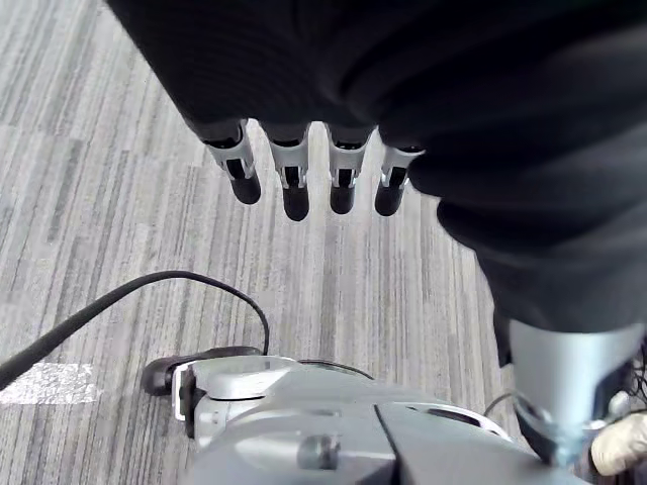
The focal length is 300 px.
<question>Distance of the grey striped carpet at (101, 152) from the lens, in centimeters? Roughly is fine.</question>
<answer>53 cm.</answer>
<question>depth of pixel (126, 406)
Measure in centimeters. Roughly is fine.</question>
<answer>48 cm.</answer>
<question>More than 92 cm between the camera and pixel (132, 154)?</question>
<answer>No.</answer>
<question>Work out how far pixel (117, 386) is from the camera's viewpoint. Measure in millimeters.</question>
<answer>483 mm.</answer>
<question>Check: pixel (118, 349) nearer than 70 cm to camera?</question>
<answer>Yes.</answer>
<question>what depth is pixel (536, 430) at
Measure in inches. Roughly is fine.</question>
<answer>4 in.</answer>
